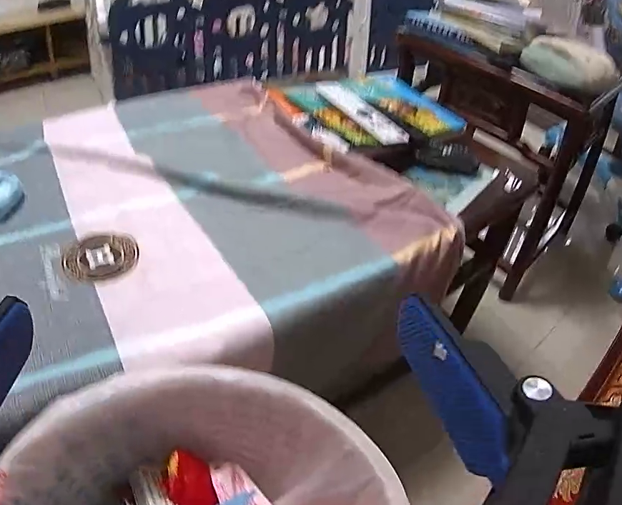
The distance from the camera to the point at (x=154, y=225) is 460 millimetres.
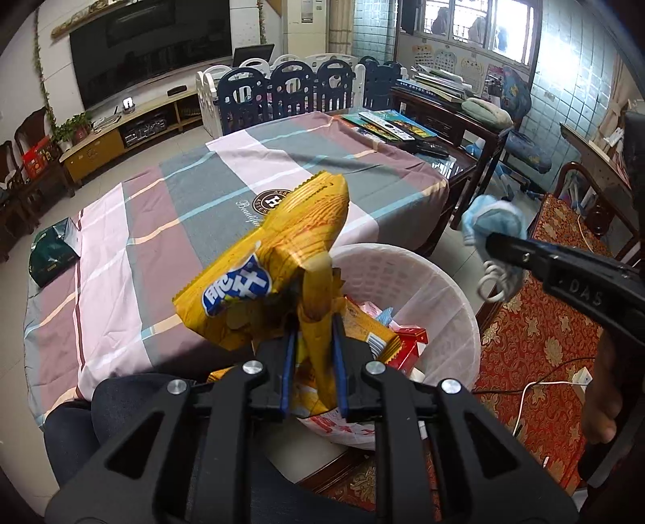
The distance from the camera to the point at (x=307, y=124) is 699 millimetres.
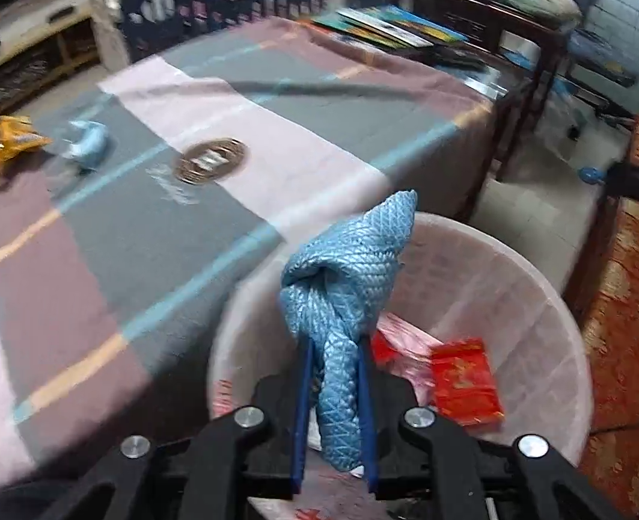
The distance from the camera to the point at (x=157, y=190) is 354 millimetres.
